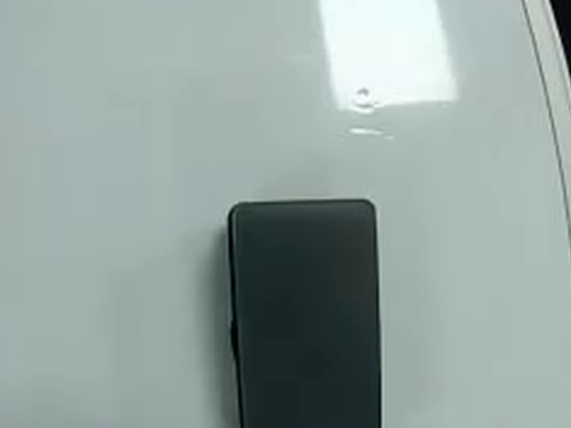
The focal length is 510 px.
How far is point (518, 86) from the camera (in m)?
0.212
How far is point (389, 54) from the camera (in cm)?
20.5
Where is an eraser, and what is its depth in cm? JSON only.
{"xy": [307, 317], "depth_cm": 15.7}
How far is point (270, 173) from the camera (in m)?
0.202
